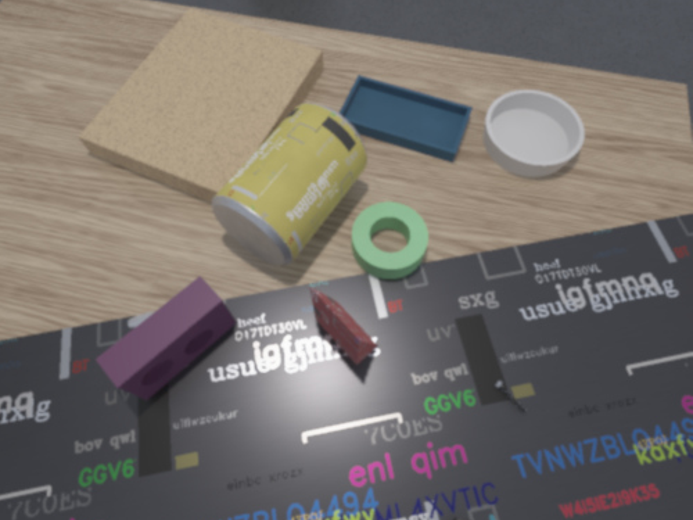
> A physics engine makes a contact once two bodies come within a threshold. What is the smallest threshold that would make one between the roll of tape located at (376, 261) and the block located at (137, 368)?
about 104mm
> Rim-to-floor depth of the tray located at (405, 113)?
about 10mm
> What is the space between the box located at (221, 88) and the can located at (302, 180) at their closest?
about 8mm
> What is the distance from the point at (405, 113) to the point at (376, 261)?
about 165mm
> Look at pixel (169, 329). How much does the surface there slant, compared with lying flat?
about 0 deg
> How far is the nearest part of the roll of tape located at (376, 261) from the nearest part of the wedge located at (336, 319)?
about 34mm
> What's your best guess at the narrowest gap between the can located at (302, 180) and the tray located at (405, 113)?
about 37mm
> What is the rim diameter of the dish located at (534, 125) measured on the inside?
about 77mm
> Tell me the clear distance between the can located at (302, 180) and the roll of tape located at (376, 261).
about 19mm
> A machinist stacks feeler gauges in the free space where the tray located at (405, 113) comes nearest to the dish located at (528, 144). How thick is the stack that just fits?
about 14mm
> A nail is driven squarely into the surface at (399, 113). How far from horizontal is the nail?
about 90 deg
